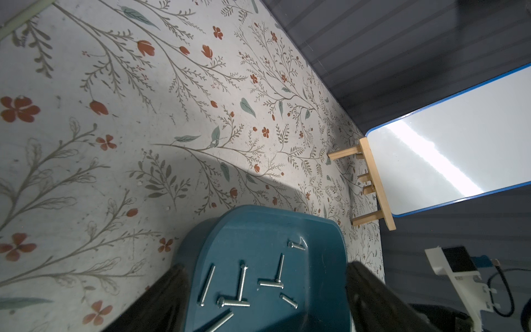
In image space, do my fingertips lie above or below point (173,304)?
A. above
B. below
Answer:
A.
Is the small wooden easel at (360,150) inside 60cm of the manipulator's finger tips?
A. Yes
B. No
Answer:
A.
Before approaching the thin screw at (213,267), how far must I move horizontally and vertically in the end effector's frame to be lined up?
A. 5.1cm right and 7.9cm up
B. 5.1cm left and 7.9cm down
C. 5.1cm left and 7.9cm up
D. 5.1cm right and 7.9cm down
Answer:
B.
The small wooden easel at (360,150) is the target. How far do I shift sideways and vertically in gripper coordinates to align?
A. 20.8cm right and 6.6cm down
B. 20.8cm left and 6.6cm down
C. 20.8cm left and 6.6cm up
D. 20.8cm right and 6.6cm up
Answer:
A.
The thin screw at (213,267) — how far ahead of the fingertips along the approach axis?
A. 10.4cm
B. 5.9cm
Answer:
B.
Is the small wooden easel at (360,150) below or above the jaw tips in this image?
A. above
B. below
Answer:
A.
